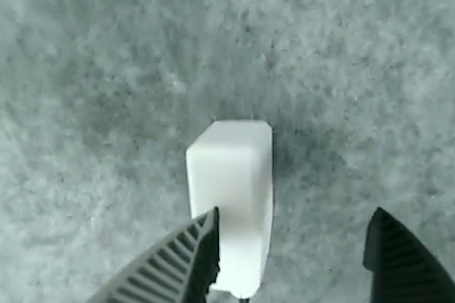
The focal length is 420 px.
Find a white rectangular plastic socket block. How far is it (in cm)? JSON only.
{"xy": [230, 157], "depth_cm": 10.9}
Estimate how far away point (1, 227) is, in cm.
15.3
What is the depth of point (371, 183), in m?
0.137
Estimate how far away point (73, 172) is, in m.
0.142
